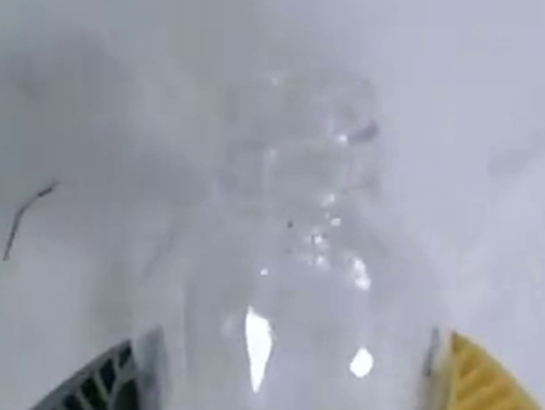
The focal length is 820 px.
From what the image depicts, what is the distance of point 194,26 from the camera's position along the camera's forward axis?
137 millimetres

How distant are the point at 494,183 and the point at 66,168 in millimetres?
73

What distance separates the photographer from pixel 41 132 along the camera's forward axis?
0.442 feet

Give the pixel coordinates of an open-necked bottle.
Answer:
[283, 250]

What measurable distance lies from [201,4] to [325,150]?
32 mm

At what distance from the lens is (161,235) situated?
13.8 centimetres

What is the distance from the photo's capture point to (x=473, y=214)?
144 mm

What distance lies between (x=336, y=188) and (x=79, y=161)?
0.146 feet

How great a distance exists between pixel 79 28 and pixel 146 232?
35mm

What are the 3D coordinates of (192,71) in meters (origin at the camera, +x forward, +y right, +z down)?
(0.137, -0.013, -0.022)

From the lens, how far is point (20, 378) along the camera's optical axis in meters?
0.137

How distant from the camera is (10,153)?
5.29 inches

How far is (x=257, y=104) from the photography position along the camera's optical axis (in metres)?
0.138

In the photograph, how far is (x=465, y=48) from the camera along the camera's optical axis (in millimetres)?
142

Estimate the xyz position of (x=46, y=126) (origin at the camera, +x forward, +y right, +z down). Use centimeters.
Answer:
(13.5, -3.7, -1.3)
